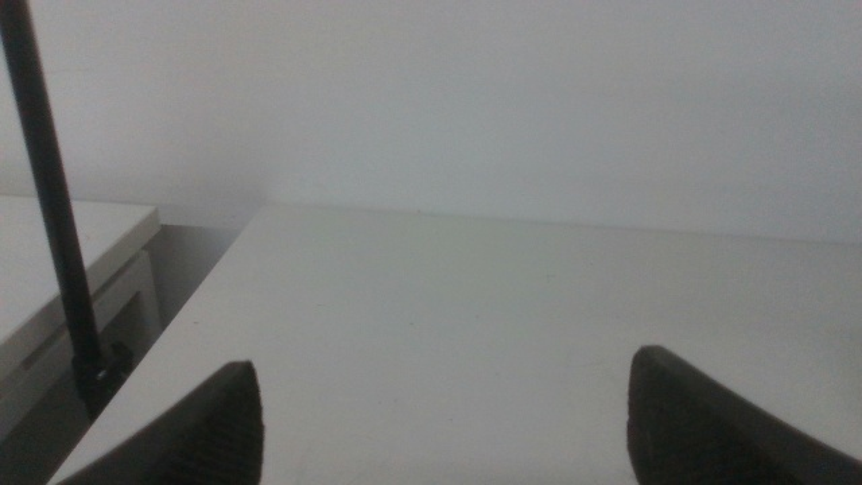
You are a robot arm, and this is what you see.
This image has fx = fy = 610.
Operator: The thin dark rod left of the gripper?
Robot: Yes.
Operator: How much up-down offset separates the thin dark rod from the TCP's approach line in the tool frame? Answer in centimeters. Round it. Leave out the unit. Count down as positive.
Robot: -6
Operator: How far must the jaws travel forward to reach the level of the thin dark rod? Answer in centimeters. Round it. Leave out the unit.
Robot: 29
